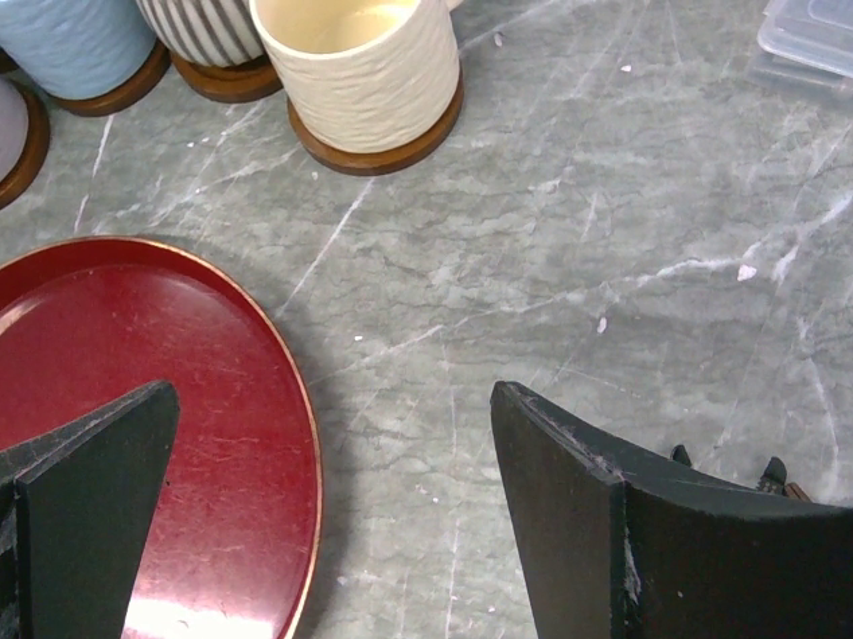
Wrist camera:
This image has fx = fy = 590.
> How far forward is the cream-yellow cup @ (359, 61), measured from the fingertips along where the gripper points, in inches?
approx. 7.3 inches
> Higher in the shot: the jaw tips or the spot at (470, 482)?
the jaw tips
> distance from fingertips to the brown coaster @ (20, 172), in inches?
approx. 14.3 inches
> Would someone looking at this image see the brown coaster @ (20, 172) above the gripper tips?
yes
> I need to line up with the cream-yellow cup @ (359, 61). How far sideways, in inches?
right by 0.3 inches
